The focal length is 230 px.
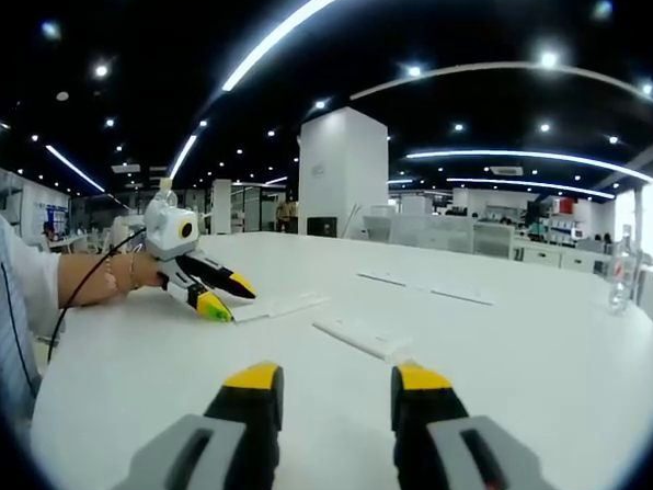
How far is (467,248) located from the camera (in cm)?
99.4

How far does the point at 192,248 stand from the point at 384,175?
136.60 inches

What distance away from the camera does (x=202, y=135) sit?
3792 mm

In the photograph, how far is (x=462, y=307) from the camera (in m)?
0.307

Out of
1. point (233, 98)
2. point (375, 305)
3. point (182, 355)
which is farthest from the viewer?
point (233, 98)

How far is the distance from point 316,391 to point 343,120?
10.818ft

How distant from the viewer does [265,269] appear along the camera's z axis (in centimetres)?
57.4

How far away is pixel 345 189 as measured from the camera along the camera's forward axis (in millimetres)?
2946

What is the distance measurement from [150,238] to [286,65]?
293.6 centimetres

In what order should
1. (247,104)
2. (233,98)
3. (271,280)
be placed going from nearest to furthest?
(271,280) < (233,98) < (247,104)

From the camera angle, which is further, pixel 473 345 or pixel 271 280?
pixel 271 280

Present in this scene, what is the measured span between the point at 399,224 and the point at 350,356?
3.922 feet

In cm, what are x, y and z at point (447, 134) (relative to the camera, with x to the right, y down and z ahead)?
(228.7, -216.1, 362.0)

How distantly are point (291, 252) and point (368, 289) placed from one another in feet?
1.537

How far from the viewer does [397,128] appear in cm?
379.9

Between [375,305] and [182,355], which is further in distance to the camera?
[375,305]

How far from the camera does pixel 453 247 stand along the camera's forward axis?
3.458 ft

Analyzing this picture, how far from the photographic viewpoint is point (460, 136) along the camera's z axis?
3.560 metres

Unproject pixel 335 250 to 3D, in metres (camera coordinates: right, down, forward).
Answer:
(0.036, 0.021, 0.884)

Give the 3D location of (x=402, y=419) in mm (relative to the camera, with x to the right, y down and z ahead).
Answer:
(27, 63, 62)

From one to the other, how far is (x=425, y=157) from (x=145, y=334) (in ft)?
18.221

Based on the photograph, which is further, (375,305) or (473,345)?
(375,305)

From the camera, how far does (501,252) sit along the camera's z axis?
154.3 centimetres
